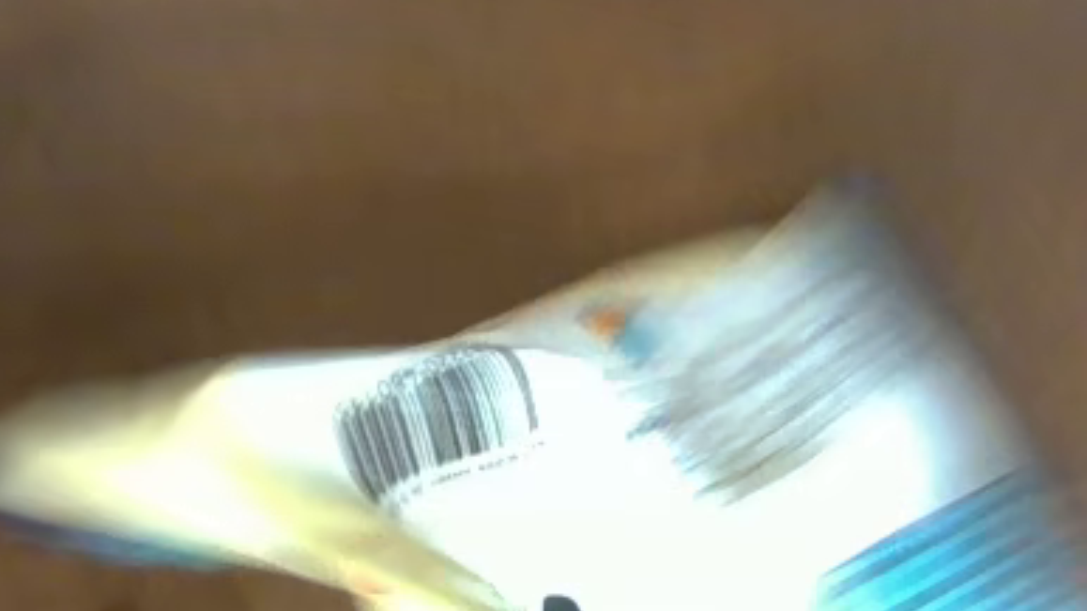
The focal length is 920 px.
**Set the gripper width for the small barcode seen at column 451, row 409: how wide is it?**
2.9 cm

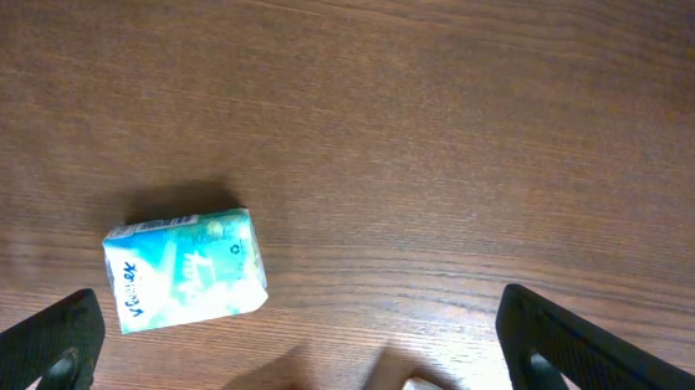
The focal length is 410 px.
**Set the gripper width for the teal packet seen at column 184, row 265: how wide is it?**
5.3 cm

